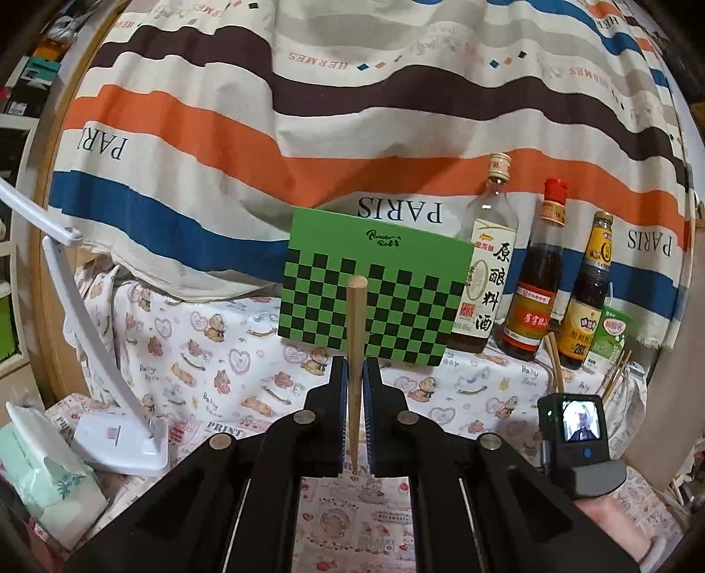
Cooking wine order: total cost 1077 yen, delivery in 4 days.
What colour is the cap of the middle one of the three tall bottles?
Red
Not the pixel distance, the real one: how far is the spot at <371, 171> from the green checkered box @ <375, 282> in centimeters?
15.2 centimetres
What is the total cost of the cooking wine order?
The total cost of the order is 1077 yen.
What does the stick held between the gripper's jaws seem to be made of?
It seems to be made of wood.
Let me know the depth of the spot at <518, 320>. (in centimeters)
31.6 centimetres
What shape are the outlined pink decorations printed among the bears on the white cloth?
They are heart-shaped.
